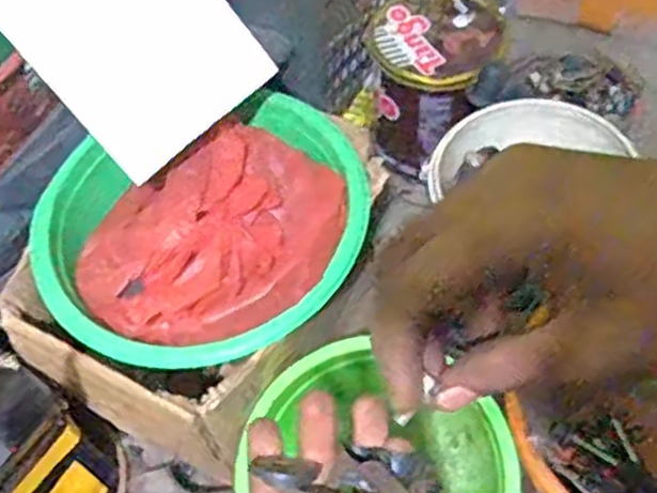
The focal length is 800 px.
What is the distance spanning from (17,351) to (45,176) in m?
0.146

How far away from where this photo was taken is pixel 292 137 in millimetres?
723

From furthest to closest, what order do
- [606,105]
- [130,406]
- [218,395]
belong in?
[606,105]
[130,406]
[218,395]

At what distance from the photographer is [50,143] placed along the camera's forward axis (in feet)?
2.237

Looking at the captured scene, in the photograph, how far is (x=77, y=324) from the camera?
63.0 cm

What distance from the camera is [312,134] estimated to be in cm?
71.4

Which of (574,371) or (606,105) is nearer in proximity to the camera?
(574,371)

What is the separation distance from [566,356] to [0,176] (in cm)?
54.6

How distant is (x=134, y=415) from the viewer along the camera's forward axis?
65.4 cm

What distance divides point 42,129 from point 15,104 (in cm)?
2.8

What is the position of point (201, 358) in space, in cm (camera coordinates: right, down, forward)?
(-9.4, 8.4, 59.7)

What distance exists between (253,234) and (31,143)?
0.197 metres

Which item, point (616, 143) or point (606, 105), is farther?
point (606, 105)

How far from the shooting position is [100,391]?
2.100ft

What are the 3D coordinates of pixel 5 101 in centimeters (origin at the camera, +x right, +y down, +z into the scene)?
(-25.5, -11.4, 65.8)

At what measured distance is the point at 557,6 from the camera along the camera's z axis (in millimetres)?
1018

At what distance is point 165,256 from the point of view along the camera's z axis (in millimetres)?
624

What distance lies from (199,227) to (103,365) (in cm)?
12.8

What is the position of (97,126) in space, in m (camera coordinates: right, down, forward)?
(-0.181, -0.093, 0.649)

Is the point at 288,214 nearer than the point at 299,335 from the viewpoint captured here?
No

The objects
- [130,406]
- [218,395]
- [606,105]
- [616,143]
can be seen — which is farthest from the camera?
[606,105]

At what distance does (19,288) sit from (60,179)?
9.6 cm

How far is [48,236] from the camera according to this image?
65.9 centimetres
